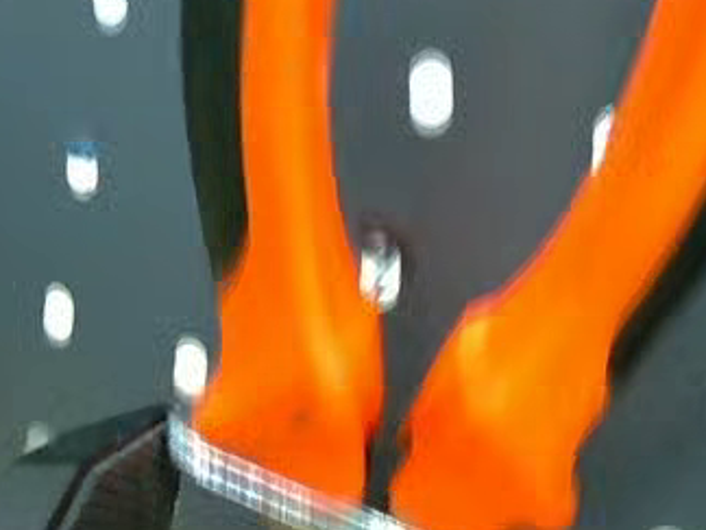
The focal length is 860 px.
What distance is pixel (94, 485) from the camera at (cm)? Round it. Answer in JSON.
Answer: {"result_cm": 8}
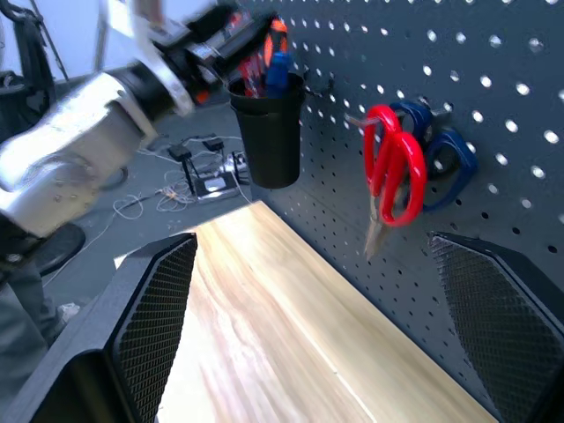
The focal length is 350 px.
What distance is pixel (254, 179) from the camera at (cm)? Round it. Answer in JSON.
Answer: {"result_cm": 42}
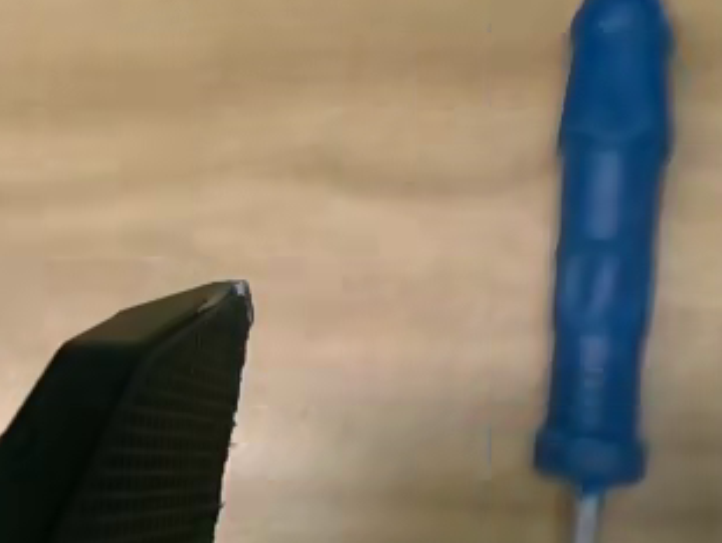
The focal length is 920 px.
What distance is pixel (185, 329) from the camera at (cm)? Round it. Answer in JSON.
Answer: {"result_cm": 9}
